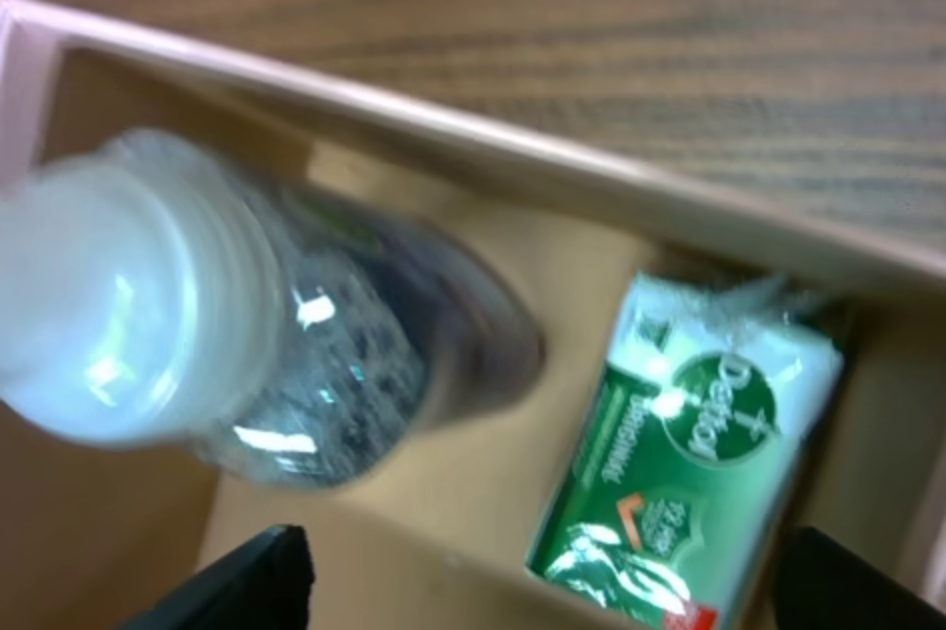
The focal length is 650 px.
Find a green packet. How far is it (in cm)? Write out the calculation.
Location: (719, 379)
Edge pixels: (617, 610), (754, 284)
Apparent size = sqrt((754 - 617)^2 + (610 - 284)^2) = 354 px
Real size ≈ 9.2 cm
Distance from the camera = focal length * real size / apparent size = 650 * 9.2 / 354 = 16.9 cm
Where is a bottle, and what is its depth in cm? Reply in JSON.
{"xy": [175, 299], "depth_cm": 8.5}
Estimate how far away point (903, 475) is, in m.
0.104
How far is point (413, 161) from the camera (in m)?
0.194
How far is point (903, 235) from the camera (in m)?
0.178
